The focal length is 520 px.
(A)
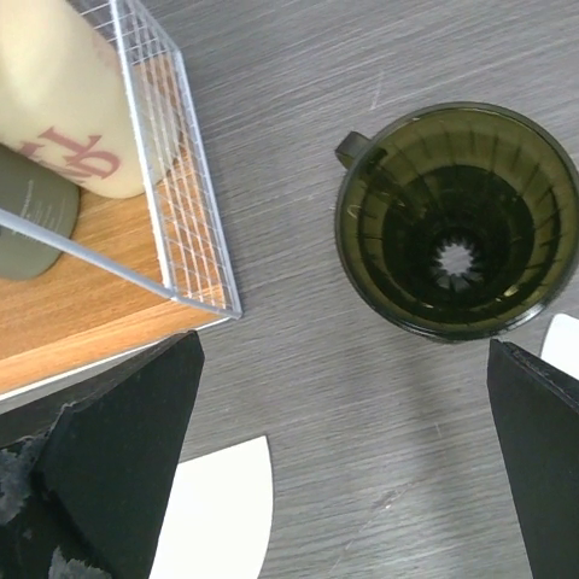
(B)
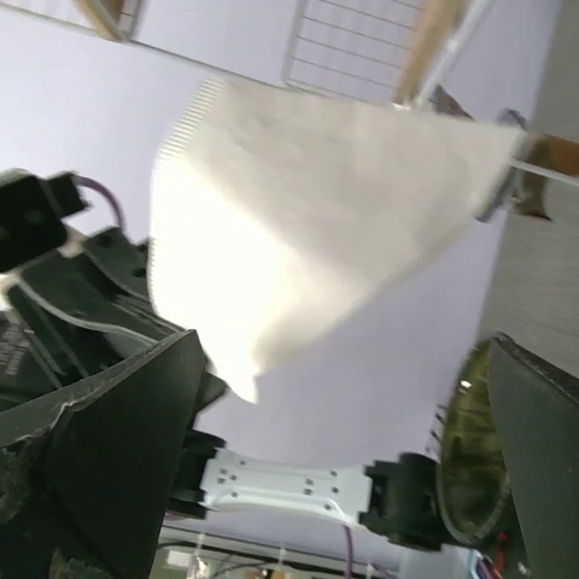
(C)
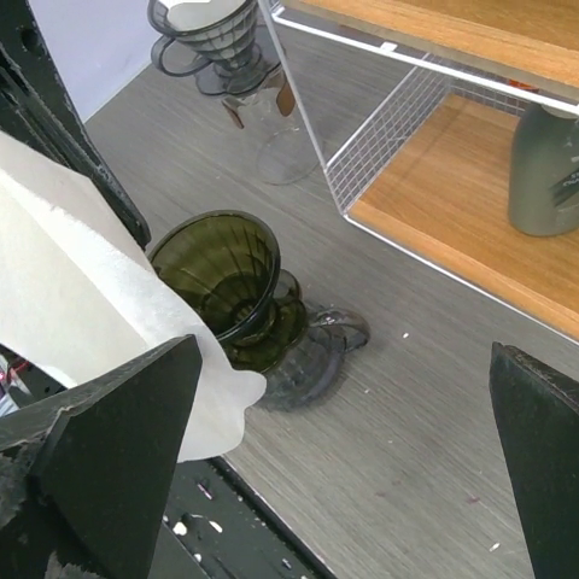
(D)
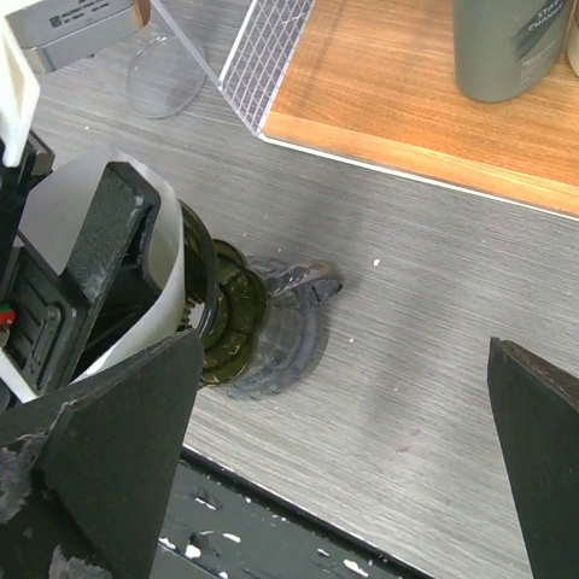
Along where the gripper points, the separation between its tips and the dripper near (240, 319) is 9 centimeters.
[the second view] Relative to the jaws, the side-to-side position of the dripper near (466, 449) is 7 centimeters to the right.
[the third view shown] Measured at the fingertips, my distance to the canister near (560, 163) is 31 centimeters.
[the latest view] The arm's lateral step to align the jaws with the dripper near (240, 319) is 6 centimeters to the left.
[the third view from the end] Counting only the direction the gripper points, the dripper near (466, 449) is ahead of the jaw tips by 4 centimeters.
